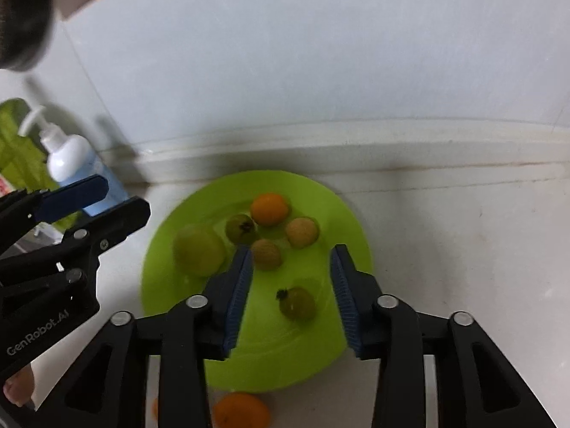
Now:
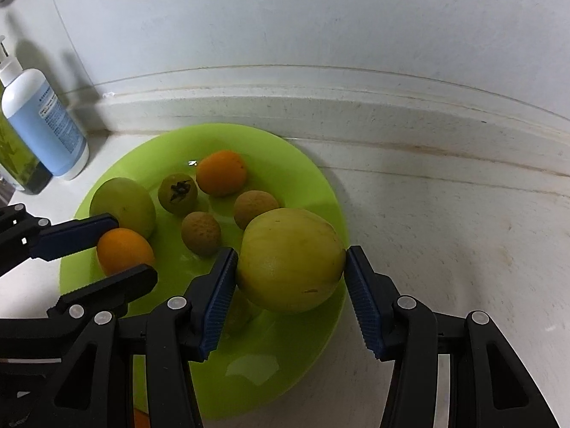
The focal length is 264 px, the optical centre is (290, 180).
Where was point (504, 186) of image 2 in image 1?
[475, 185]
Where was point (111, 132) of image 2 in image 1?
[151, 183]
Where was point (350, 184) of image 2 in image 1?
[360, 203]
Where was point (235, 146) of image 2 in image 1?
[273, 187]
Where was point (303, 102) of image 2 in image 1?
[318, 149]
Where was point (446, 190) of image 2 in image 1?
[429, 196]
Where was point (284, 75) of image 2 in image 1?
[302, 130]
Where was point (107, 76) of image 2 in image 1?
[145, 137]
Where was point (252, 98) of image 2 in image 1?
[280, 150]
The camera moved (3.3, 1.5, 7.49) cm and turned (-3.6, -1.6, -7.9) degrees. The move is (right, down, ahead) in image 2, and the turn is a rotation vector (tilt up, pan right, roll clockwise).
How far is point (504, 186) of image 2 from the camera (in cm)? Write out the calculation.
In image 1: (475, 185)
Lens distortion: too large to triangulate
Depth ≈ 18.0 cm
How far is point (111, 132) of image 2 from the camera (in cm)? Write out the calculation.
In image 1: (151, 183)
Lens distortion: too large to triangulate
Depth ≈ 26.4 cm
